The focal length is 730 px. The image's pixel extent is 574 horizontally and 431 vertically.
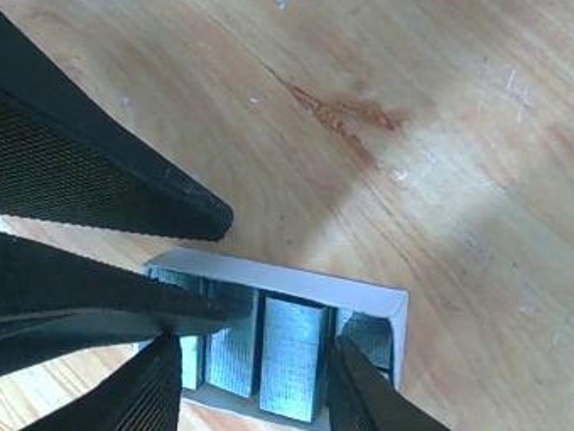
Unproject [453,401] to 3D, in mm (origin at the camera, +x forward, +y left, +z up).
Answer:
(151, -35, -39)

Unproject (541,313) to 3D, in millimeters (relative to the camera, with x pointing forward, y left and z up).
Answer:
(140, -49, -19)

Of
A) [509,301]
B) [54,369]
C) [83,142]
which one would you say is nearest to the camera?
[83,142]

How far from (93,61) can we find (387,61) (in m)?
0.07

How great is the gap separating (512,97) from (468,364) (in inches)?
2.13

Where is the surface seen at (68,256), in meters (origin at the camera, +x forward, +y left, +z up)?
(0.111, 0.034, -0.006)

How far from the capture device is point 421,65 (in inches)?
5.41

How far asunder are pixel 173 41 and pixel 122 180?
0.04 metres

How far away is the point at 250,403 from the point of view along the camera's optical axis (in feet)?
0.51

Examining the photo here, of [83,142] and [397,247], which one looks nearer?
[83,142]

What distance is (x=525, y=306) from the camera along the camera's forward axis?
0.14 m

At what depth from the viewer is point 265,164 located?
6.06 inches

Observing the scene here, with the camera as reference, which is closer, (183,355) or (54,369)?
(183,355)

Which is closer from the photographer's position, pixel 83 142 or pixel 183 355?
pixel 83 142

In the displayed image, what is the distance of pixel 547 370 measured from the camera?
0.14 meters

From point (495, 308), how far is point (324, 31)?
64 mm

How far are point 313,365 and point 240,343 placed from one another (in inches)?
0.64

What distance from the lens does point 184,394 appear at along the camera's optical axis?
16.0 cm

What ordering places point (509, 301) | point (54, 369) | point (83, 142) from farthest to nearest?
1. point (54, 369)
2. point (509, 301)
3. point (83, 142)

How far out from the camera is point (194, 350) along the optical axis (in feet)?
0.51

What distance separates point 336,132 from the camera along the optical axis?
147 mm

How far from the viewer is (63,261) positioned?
0.359 ft
